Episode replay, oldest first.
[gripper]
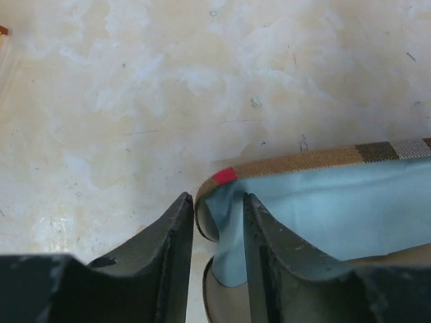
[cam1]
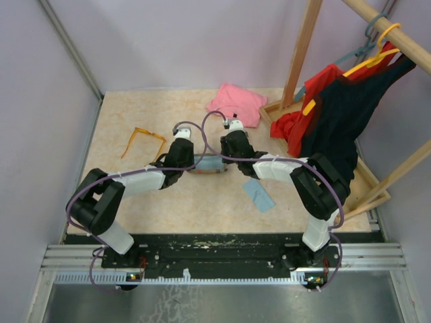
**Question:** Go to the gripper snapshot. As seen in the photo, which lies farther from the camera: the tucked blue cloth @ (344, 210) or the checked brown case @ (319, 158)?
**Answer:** the tucked blue cloth

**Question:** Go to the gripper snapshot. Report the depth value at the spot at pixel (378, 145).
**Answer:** 140 mm

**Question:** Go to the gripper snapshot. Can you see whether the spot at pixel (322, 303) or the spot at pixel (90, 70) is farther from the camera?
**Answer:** the spot at pixel (90, 70)

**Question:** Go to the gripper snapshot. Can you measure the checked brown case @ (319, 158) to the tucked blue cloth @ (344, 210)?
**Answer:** 40 mm

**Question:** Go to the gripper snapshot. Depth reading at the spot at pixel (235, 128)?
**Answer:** 194 mm

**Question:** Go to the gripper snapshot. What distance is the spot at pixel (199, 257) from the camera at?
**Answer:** 188 mm

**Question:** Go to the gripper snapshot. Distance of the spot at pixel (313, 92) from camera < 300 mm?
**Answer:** yes

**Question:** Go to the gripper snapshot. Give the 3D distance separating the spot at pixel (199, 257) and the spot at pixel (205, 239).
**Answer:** 11 mm

